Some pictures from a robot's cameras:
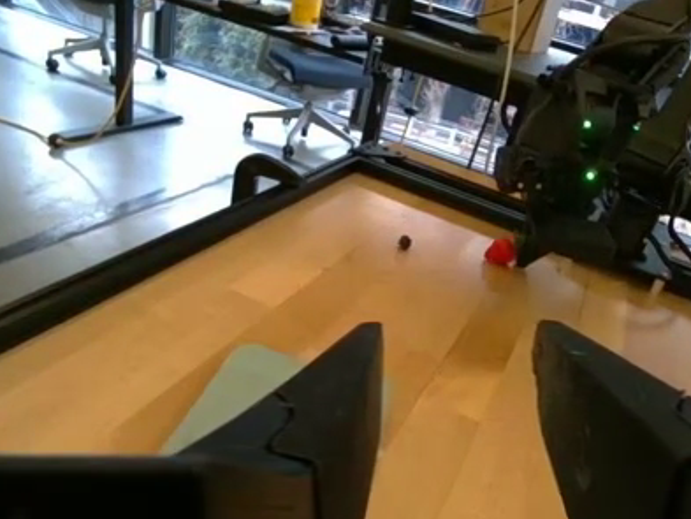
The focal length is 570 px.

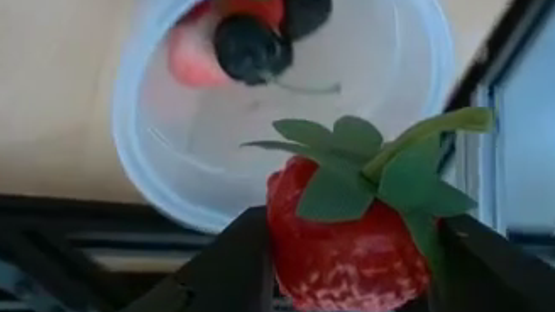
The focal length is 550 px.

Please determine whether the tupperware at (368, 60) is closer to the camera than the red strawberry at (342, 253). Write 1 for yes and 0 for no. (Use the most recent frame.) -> 0
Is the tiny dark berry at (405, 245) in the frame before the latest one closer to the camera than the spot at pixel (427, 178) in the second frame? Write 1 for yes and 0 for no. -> 0
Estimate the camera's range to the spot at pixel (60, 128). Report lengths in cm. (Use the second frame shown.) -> approx. 25 centimeters
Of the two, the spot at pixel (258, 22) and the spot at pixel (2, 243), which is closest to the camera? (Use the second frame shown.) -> the spot at pixel (258, 22)
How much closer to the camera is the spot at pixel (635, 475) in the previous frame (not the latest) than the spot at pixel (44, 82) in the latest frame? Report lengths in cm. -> 17 centimeters
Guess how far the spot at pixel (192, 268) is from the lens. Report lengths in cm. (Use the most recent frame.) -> approx. 8 centimeters
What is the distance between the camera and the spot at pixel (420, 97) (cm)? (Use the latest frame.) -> approx. 18 centimeters
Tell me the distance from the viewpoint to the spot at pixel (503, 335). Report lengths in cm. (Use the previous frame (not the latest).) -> approx. 51 centimeters
